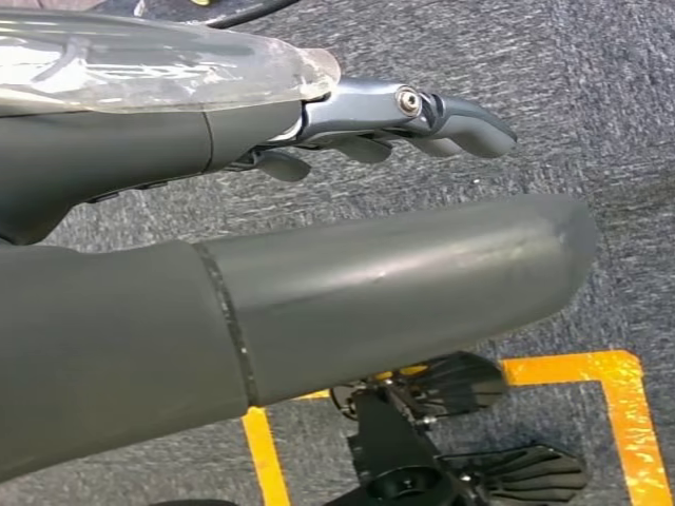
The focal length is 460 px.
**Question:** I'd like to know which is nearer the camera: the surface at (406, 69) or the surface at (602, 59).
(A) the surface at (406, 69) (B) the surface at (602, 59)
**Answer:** (B) the surface at (602, 59)

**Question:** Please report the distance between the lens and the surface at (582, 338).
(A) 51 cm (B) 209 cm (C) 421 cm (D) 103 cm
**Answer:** (A) 51 cm

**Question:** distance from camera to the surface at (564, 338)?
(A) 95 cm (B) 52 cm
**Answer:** (B) 52 cm

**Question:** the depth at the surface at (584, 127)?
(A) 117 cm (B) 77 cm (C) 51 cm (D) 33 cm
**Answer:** (C) 51 cm

